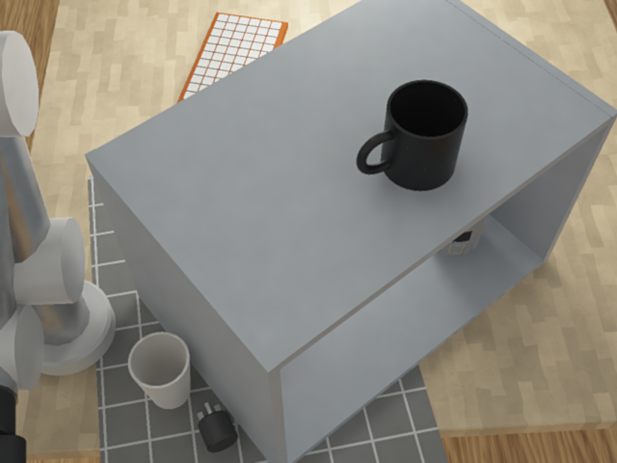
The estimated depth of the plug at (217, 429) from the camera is 880 mm.
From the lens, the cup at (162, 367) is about 945 mm away.
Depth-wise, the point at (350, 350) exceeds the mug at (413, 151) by 260 mm.
